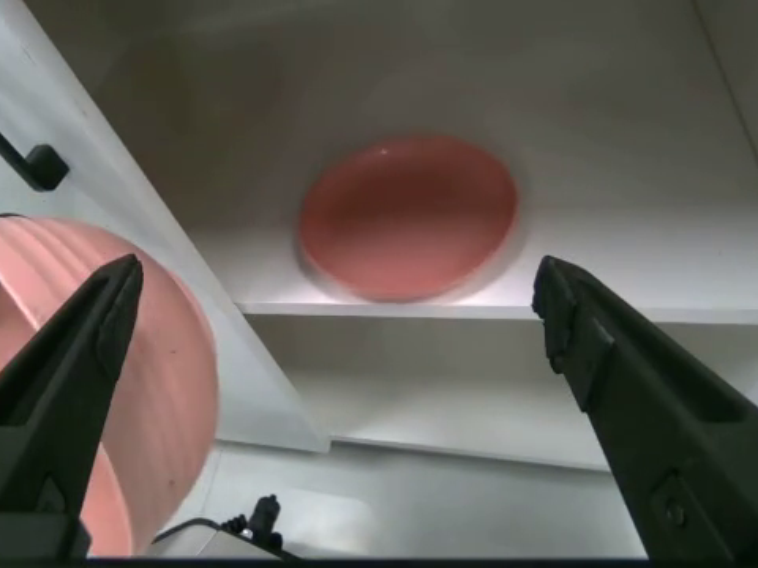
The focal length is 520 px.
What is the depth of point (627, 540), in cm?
58.5
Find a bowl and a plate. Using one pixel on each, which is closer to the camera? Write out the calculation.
Bowl: pixel (141, 379), depth ≈ 15.9 cm
Plate: pixel (408, 216), depth ≈ 39.9 cm
Depths: 15.9 < 39.9
Answer: bowl
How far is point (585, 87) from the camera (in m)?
0.439
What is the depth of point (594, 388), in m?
0.097
